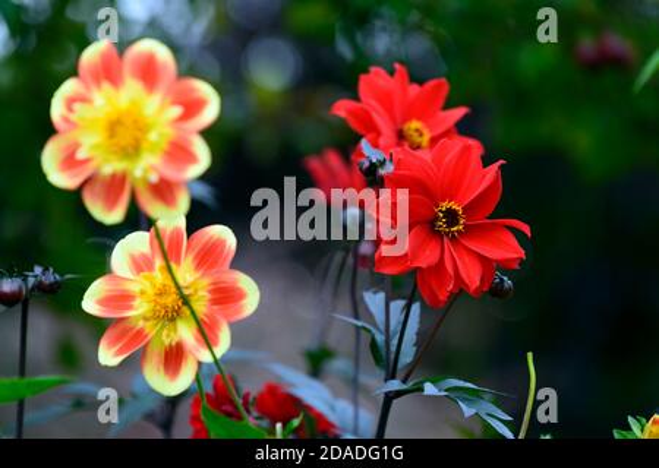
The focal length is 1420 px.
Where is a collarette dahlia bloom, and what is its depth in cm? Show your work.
Position in the image: (129, 132)
Endpoints: (109, 223), (151, 40)
Size in the image = sqrt((151 - 109)^2 + (223 - 40)^2) = 188 px
Actual size ≈ 10.2 cm
Distance = focal length * actual size / size in the image = 1420 * 10.2 / 188 = 77.0 cm
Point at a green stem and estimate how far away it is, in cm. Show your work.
Position in the image: (201, 326)
Endpoints: (154, 223), (248, 421)
Size in the image = sqrt((248 - 154)^2 + (421 - 223)^2) = 219 px
Actual size ≈ 11.8 cm
Distance = focal length * actual size / size in the image = 1420 * 11.8 / 219 = 76.5 cm
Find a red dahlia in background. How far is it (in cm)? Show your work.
Position in the image: (451, 221)
Endpoints: (441, 141), (460, 290)
Size in the image = sqrt((460 - 441)^2 + (290 - 141)^2) = 150 px
Actual size ≈ 8.2 cm
Distance = focal length * actual size / size in the image = 1420 * 8.2 / 150 = 77.6 cm
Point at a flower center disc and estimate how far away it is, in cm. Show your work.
Position in the image: (126, 130)
Endpoints: (123, 155), (131, 104)
Size in the image = sqrt((131 - 123)^2 + (155 - 104)^2) = 52 px
Actual size ≈ 2.8 cm
Distance = focal length * actual size / size in the image = 1420 * 2.8 / 52 = 76.5 cm
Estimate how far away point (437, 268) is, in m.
0.770
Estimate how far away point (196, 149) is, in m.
0.761
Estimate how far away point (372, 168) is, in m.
0.794
